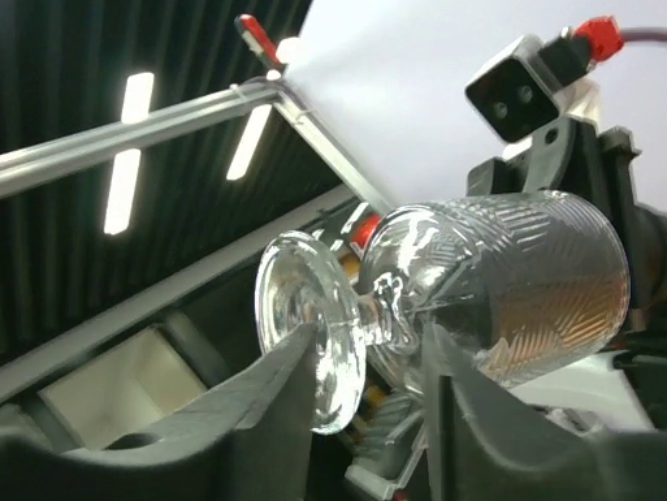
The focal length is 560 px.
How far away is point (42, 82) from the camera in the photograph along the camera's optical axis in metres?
2.190

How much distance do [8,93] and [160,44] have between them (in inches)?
24.32

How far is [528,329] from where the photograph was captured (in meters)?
0.169

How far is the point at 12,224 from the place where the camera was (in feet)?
9.145

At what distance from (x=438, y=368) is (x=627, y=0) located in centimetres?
59.8

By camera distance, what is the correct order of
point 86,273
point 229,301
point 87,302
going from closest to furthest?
point 86,273 < point 87,302 < point 229,301

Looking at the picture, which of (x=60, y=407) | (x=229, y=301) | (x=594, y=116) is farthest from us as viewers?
(x=229, y=301)

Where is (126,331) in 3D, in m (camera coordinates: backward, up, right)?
(-4.018, -0.561, -1.412)

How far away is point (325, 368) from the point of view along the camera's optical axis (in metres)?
0.146

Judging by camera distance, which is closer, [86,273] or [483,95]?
[483,95]

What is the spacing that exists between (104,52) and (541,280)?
2442 mm

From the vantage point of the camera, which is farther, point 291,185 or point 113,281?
point 291,185

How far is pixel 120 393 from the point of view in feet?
15.483

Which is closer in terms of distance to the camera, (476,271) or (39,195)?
(476,271)

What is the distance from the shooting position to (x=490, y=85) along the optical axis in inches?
11.09

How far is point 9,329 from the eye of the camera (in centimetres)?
340.7

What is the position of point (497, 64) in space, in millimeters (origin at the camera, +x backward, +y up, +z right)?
(-273, 93, 82)

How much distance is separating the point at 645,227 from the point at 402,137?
0.621 m

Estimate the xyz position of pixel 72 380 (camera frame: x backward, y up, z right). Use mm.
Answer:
(-4079, -911, -1807)

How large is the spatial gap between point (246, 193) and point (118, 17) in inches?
80.56

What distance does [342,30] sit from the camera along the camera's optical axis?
32.51 inches

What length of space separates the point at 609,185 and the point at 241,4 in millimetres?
2648

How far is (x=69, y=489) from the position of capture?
0.148 feet
